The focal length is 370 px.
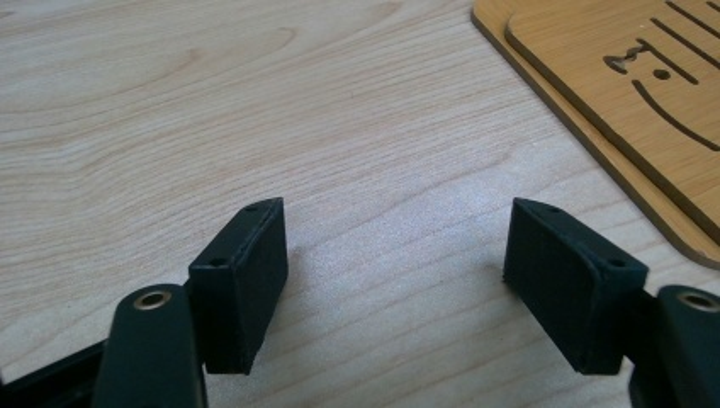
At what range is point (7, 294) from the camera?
4.08 inches

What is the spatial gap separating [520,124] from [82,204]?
0.15 meters

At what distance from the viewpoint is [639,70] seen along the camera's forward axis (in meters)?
0.14

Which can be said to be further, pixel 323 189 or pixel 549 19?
pixel 549 19

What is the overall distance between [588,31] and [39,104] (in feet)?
0.71

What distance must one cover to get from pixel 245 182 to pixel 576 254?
3.81 inches

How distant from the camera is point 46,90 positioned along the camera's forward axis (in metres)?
0.14

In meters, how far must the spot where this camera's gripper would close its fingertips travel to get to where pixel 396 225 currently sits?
0.002

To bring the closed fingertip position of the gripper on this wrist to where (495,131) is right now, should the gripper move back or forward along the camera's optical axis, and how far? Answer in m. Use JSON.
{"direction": "forward", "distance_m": 0.019}

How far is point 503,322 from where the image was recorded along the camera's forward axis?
9.9 centimetres

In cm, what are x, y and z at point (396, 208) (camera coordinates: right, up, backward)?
(1.1, -0.1, -11.7)

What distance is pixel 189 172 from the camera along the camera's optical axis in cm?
12.4

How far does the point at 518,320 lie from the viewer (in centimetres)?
10.0

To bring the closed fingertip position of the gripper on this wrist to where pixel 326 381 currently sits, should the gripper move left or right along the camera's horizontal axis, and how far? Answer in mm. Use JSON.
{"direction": "left", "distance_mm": 18}

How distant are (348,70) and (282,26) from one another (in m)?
0.04

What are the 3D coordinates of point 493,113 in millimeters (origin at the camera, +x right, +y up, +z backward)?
(49, 34, -137)

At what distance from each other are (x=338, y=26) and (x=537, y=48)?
83mm

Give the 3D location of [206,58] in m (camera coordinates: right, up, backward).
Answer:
(-0.064, 0.061, -0.153)

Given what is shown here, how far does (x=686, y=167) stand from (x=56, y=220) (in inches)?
7.84

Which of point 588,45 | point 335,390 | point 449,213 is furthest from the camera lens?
point 588,45

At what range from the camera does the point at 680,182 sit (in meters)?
0.11

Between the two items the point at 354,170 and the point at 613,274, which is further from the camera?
the point at 354,170

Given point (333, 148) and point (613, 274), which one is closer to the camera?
point (613, 274)

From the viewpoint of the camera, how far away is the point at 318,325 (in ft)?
0.33

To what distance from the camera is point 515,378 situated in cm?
9.2

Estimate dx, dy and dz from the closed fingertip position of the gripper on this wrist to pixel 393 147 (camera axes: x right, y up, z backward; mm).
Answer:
(2, 27, -16)

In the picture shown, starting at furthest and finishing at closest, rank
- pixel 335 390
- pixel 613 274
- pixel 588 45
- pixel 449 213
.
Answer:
pixel 588 45 → pixel 449 213 → pixel 335 390 → pixel 613 274
